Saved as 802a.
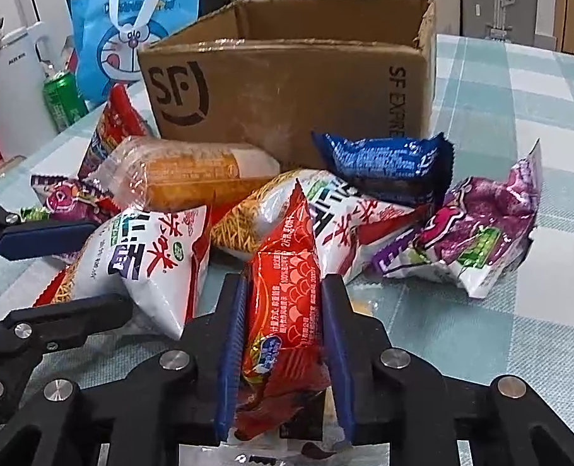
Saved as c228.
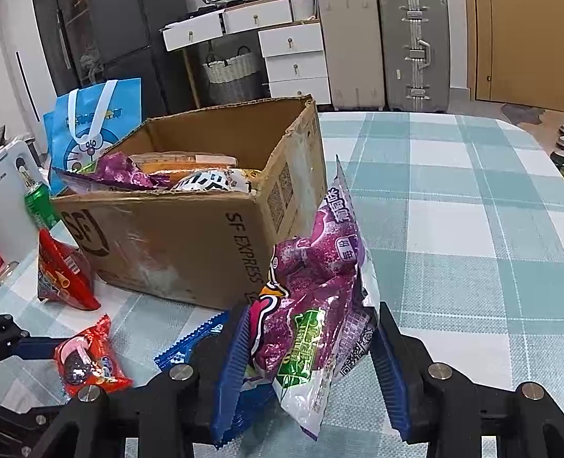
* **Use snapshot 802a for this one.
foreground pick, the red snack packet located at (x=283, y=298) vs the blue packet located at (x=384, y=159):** the red snack packet
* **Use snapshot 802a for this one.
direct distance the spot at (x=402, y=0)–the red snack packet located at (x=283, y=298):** 0.28 metres
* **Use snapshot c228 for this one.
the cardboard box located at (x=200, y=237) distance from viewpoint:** 0.18 metres
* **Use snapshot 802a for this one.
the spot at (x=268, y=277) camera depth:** 0.12 metres
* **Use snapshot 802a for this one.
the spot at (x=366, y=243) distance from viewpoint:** 0.18 metres
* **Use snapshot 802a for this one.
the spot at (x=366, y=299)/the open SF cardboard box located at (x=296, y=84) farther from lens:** the open SF cardboard box located at (x=296, y=84)
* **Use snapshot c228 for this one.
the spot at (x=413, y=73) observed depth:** 1.40 metres
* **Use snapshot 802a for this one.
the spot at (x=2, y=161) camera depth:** 0.60 metres
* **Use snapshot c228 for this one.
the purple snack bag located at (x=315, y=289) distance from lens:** 0.11 metres
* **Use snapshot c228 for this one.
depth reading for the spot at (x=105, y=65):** 1.88 metres
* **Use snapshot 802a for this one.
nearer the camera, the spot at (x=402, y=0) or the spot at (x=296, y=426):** the spot at (x=296, y=426)
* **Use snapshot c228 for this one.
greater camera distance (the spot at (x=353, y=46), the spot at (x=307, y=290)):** the spot at (x=353, y=46)
